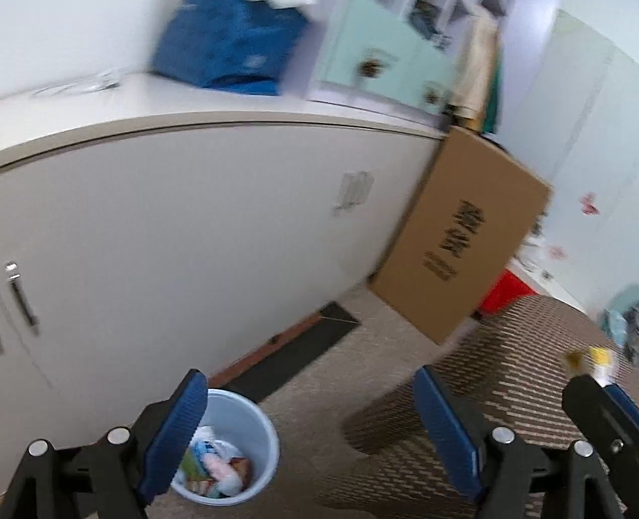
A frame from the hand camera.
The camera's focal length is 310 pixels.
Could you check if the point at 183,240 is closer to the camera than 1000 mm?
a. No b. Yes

b

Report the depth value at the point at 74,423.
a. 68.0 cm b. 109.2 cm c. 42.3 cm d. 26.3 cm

c

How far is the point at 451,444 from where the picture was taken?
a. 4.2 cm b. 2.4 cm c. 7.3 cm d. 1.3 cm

c

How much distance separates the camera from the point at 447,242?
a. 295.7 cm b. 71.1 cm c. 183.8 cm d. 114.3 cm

d

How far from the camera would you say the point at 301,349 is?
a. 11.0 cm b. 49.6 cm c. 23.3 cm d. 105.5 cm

d

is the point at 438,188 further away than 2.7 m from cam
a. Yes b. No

b

